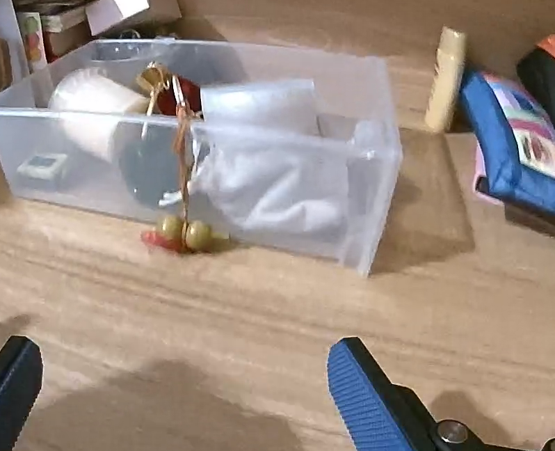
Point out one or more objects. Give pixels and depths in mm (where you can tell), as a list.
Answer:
- clear plastic bin (377,161)
- blue pouch (537,154): 259 mm
- white round container (97,113)
- red pouch (183,98)
- cream tube (447,77): 362 mm

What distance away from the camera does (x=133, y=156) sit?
0.224 metres

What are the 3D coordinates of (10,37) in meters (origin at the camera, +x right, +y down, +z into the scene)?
(-0.250, -0.189, 0.331)

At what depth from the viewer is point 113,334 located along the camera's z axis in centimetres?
19.1

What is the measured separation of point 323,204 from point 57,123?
155mm

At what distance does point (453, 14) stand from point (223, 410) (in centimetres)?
40.1

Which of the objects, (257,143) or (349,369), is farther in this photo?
(257,143)

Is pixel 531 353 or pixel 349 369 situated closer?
pixel 349 369

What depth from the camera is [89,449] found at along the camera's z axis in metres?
0.143

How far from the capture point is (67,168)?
0.240 m

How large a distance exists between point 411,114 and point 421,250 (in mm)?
218

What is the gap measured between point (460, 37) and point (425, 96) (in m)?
0.093

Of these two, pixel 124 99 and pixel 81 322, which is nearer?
pixel 81 322

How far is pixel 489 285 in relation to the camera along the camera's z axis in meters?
0.241

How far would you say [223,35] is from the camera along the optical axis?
42.9 centimetres

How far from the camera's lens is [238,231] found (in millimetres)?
246

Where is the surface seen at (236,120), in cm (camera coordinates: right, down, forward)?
(-2.0, -5.4, 21.5)

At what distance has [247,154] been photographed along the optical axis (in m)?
0.210
